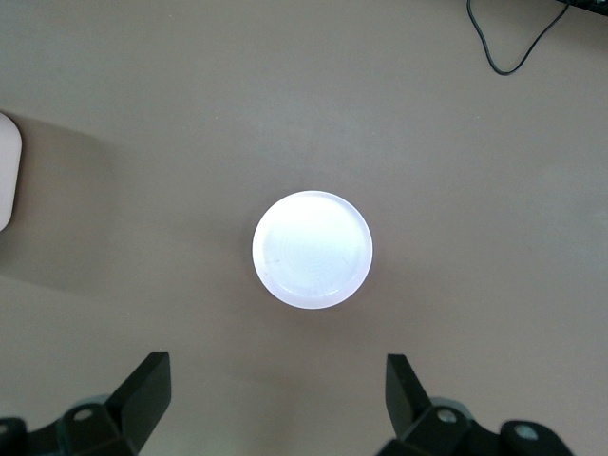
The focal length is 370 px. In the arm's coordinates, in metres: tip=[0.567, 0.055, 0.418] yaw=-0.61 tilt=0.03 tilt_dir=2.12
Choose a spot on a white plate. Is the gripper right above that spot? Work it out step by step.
White plate: pixel (313, 249)
Spot straight below the gripper: (303, 239)
Offset right in the picture ≈ 0.016 m
Offset up in the picture ≈ -0.016 m
Picture right, in the arm's axes = (cos(yaw), sin(yaw)) = (cos(-0.61), sin(-0.61)) = (0.820, -0.573)
Picture up, in the arm's axes = (-sin(yaw), cos(yaw)) = (0.573, 0.820)
Move = offset right · picture right + offset up · picture up = 0.016 · (0.820, -0.573) + (-0.016) · (0.573, 0.820) = (0.004, -0.022) m
New position = tip + move = (0.567, 0.055) + (0.004, -0.022) = (0.571, 0.033) m
Distance to move = √(0.004² + (-0.022)²) = 0.022 m
Lined up (within 0.02 m)? 0.022 ≥ 0.02, so no
